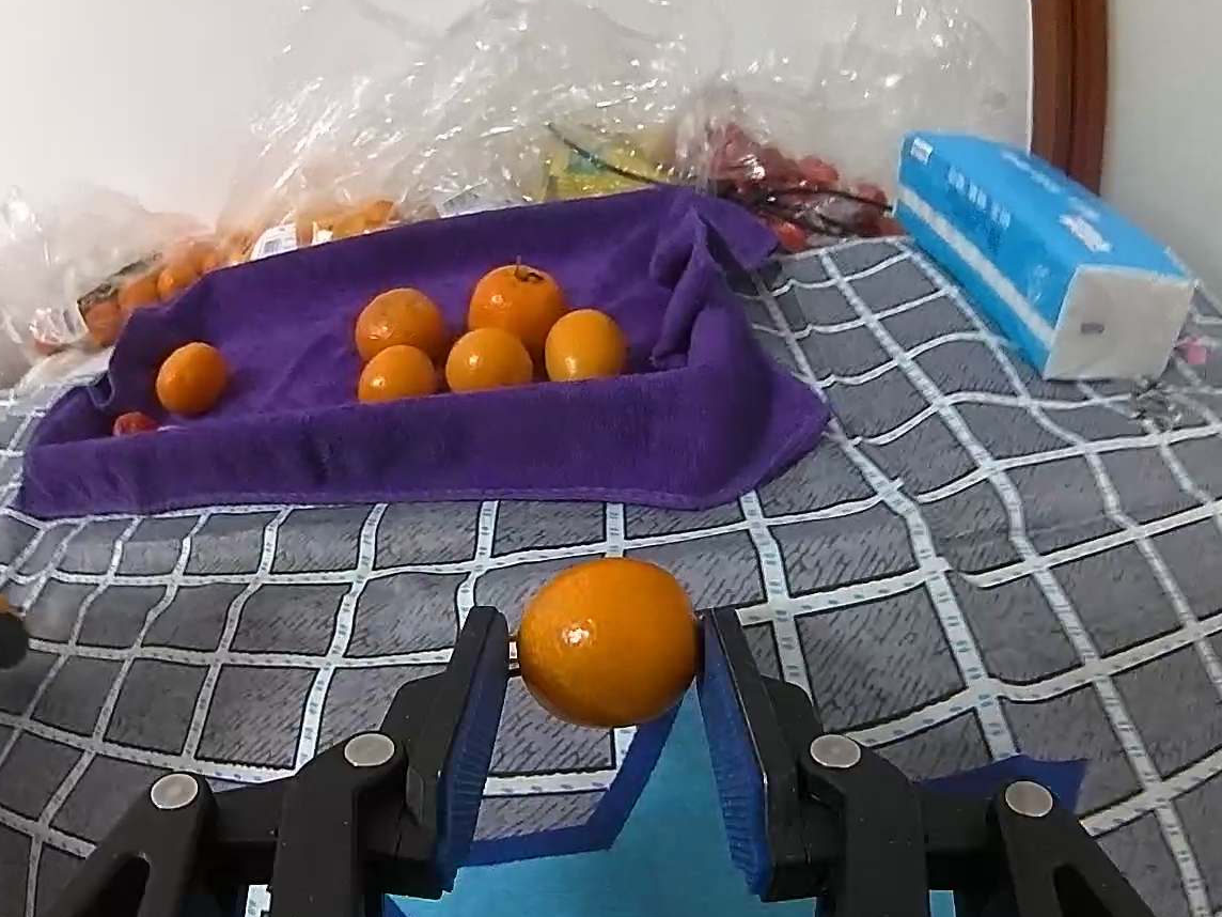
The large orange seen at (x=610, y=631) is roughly 0.031 m across.
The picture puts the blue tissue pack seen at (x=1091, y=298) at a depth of 0.197 m.
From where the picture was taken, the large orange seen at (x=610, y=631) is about 0.106 m away.
